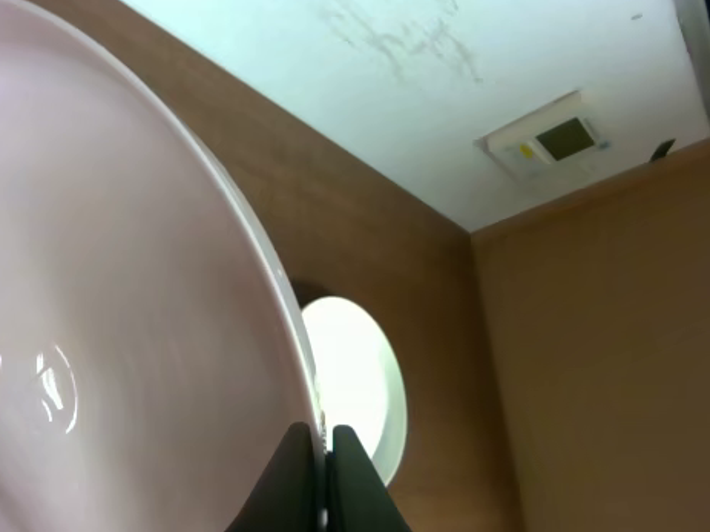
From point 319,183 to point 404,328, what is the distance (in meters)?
0.211

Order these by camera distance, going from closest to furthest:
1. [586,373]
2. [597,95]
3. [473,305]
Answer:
1. [597,95]
2. [586,373]
3. [473,305]

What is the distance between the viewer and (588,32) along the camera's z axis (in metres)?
0.540

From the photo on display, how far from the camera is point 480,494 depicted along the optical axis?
2.140 feet

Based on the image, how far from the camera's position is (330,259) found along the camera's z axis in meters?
0.560

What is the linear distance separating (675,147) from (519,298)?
308 millimetres

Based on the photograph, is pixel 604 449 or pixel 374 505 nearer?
pixel 374 505

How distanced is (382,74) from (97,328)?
1.619 ft

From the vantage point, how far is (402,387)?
55.0 cm

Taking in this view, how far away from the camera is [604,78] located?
0.603 m

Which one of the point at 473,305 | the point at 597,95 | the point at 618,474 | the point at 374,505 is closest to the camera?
the point at 374,505

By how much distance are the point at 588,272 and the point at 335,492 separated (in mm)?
804

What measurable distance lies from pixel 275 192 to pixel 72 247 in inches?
15.73

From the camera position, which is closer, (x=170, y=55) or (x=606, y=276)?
(x=170, y=55)

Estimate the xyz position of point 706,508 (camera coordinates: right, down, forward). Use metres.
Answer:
(0.424, 0.294, 0.630)

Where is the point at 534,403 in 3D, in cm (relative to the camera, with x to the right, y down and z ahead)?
(27.0, 20.9, 77.2)

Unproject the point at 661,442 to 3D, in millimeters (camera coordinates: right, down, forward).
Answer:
(398, 230, 672)

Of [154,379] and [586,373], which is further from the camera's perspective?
[586,373]

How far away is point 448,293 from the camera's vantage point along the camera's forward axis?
0.771 m

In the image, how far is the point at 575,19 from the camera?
1.712 feet

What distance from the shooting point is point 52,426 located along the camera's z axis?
0.441 feet

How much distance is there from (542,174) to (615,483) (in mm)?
438

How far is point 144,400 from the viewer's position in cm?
13.0
